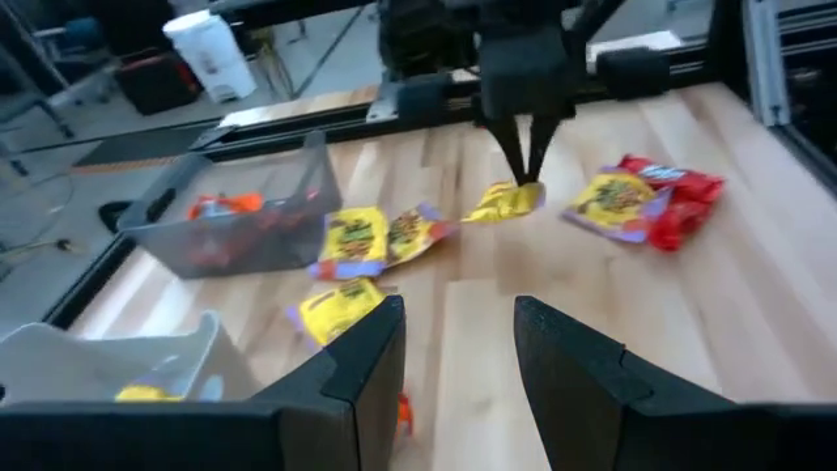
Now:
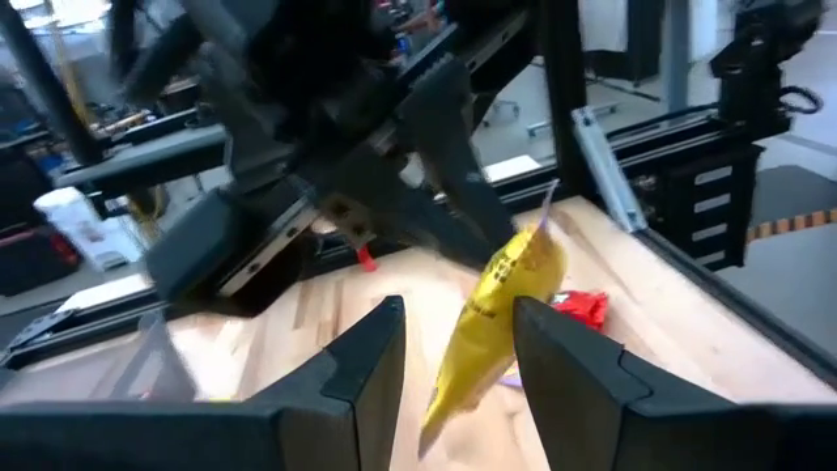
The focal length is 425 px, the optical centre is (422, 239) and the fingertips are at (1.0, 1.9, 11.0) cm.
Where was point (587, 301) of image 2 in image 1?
[703, 181]
